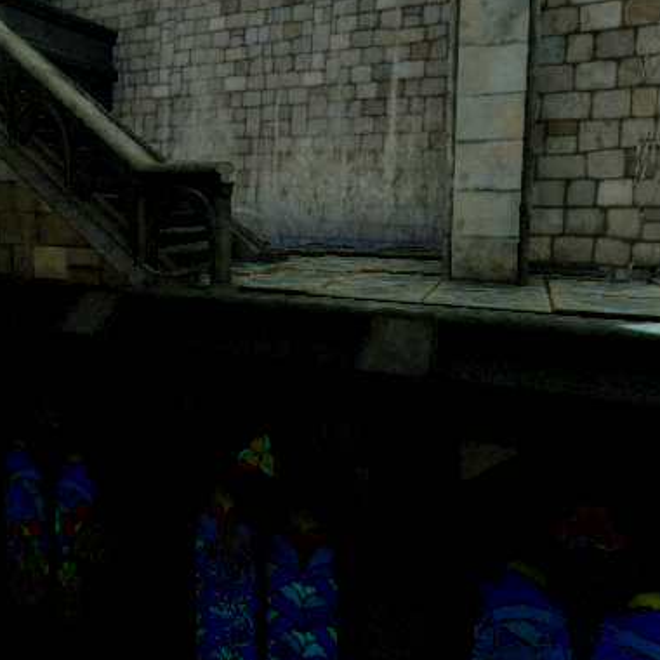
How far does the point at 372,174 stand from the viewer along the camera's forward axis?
10192 millimetres

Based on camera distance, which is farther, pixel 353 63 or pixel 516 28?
pixel 353 63

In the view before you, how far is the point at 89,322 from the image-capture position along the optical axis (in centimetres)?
553

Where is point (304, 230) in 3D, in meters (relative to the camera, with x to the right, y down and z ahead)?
(-0.52, -2.00, 10.70)

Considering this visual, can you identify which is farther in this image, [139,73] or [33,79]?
[139,73]

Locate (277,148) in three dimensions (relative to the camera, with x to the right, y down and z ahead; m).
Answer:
(-1.08, -3.67, 10.70)

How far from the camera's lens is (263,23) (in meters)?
10.5

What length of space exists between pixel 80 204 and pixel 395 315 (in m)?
3.70

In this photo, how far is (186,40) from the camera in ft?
36.4

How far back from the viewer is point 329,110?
10316 mm

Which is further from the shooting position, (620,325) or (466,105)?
(466,105)

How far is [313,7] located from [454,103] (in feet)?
19.5

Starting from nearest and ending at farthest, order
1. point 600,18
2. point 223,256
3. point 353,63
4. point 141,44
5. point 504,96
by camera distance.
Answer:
point 223,256 → point 504,96 → point 600,18 → point 353,63 → point 141,44

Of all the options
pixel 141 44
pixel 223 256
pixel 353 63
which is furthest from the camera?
pixel 141 44

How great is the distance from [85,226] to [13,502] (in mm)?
4955

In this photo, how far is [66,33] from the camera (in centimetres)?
1038

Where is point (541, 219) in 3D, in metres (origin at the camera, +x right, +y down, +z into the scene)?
(2.55, -1.40, 6.99)

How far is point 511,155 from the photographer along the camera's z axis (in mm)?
5956

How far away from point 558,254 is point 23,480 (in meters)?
8.37

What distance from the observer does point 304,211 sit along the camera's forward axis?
10667mm

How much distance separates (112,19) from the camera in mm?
11631

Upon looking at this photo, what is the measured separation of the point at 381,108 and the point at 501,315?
6.64 m

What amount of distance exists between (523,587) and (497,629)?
155 cm
